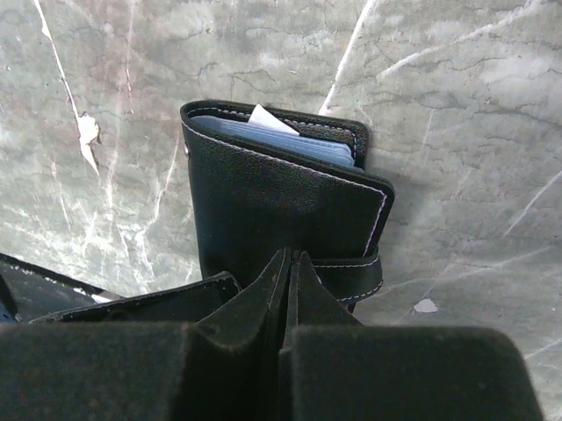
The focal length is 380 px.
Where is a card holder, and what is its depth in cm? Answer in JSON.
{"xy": [278, 197], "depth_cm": 14.7}
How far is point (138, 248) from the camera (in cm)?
22.2
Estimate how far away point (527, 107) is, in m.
0.110
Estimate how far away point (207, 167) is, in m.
0.150
